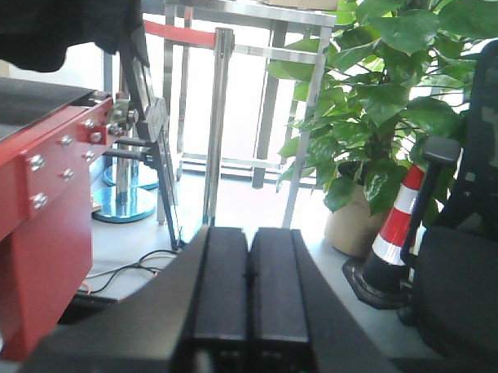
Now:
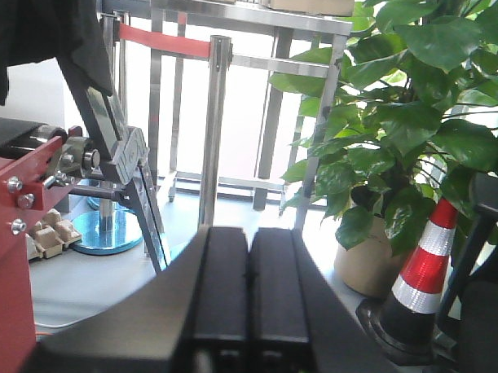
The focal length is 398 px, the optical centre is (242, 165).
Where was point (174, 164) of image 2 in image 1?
[181, 146]
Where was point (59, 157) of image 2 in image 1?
[112, 112]
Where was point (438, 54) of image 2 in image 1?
[404, 40]
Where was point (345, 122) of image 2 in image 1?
[332, 103]
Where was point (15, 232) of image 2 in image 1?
[88, 160]
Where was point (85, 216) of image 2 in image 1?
[102, 190]
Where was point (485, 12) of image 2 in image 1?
[447, 6]
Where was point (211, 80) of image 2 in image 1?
[216, 66]
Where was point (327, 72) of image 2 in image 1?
[315, 59]
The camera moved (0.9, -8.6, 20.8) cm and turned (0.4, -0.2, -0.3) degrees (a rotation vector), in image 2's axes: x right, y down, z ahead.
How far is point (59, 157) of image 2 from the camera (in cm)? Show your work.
Match in image 1: (112, 112)
Lens distortion: small
Without the rotation = (112, 112) rotated by (-0.4, 0.2, 0.3) degrees = (114, 114)
Shift in x = 114 - 59 = 55 px
Pixels from centre = 114 - 242 = -128 px
Depth = (focal length * move right - pixels from centre * move ahead) / shift = (398 * 0.9 - (-128) * 20.8) / 55 = (358.2 - (-2662.4)) / 55 = 3020.6 / 55 = 54.9 cm
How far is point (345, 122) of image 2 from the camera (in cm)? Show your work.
Match in image 1: (332, 103)
Lens distortion: small
Without the rotation = (332, 103) rotated by (-0.4, 0.2, 0.3) degrees = (334, 106)
Shift in y = 106 - 122 = -16 px
Pixels from centre = 106 - 165 = -59 px
Depth = (focal length * move down - pixels from centre * move ahead) / shift = (398 * (-8.6) - (-59) * 20.8) / (-16) = (-3422.8 - (-1227.2)) / (-16) = -2195.6 / (-16) = 137.2 cm
